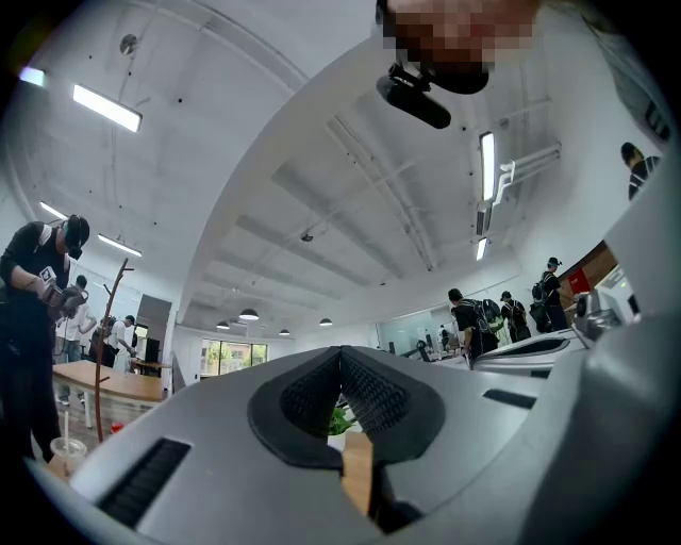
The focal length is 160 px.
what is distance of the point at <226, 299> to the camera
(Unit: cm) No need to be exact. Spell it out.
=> Five hundred forty-four centimetres
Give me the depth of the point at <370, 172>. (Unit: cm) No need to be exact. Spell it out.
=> Two hundred sixteen centimetres
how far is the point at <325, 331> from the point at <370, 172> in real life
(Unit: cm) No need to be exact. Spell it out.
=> Six hundred twenty-five centimetres
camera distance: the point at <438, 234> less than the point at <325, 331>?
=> Yes
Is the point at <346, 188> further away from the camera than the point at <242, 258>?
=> No
